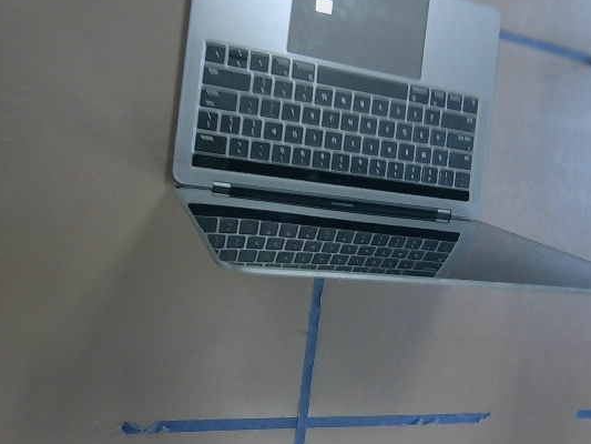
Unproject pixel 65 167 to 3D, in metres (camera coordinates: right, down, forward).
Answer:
(-0.177, -0.042, 0.393)

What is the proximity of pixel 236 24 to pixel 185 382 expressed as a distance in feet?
0.992

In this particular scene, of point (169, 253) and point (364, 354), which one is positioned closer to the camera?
point (169, 253)

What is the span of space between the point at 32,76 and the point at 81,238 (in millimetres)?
128

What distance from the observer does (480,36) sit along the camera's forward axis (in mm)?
515

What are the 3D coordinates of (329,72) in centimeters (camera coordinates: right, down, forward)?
(3.0, -13.3, 45.9)

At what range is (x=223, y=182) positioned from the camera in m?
0.428

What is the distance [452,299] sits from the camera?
528 mm

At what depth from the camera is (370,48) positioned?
473 millimetres

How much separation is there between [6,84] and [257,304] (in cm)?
26.4

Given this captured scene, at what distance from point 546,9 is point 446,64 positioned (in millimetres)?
151

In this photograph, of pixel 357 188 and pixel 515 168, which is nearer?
pixel 357 188

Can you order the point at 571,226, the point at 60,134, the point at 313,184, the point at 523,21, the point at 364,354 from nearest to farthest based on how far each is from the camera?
1. the point at 60,134
2. the point at 313,184
3. the point at 364,354
4. the point at 523,21
5. the point at 571,226

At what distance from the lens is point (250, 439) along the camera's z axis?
0.456 meters

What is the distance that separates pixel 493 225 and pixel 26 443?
470 millimetres

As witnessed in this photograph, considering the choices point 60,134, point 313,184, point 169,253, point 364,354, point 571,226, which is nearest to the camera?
point 60,134

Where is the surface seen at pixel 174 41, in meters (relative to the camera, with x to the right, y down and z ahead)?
(-0.099, -0.147, 0.418)

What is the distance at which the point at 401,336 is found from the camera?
0.508 metres

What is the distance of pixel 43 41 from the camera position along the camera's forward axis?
384mm

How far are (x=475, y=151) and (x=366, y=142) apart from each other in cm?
12.3

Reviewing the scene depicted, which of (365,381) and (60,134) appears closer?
(60,134)

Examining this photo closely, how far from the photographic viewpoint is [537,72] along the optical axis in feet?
1.816

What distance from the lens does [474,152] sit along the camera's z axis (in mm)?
519
